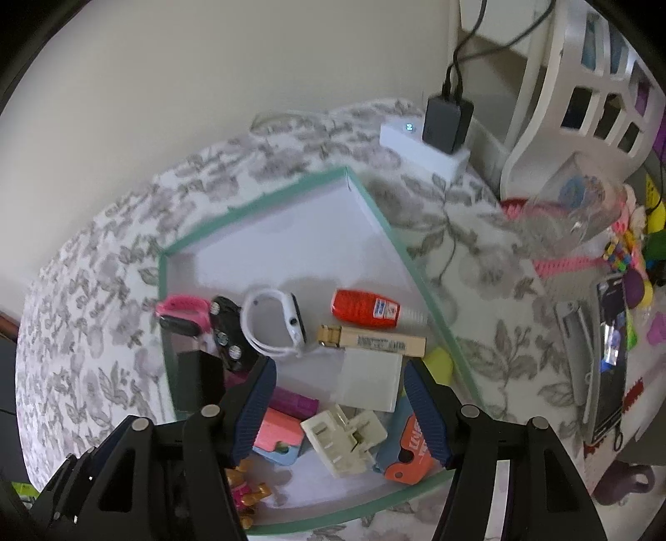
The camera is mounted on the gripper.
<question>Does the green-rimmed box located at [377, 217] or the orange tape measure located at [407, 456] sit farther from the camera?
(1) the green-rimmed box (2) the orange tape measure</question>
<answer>1</answer>
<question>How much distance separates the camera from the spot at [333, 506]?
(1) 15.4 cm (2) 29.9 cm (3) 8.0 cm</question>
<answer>1</answer>
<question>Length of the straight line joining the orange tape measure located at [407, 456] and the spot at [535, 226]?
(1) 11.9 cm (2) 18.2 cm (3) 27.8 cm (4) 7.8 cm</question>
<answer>3</answer>
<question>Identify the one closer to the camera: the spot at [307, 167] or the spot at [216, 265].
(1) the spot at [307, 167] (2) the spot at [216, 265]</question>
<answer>2</answer>
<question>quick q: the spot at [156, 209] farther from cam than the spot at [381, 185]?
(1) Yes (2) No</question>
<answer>1</answer>
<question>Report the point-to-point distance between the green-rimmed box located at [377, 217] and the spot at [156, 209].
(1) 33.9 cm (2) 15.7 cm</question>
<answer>1</answer>
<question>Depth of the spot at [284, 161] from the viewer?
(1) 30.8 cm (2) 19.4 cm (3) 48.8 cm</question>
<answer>1</answer>
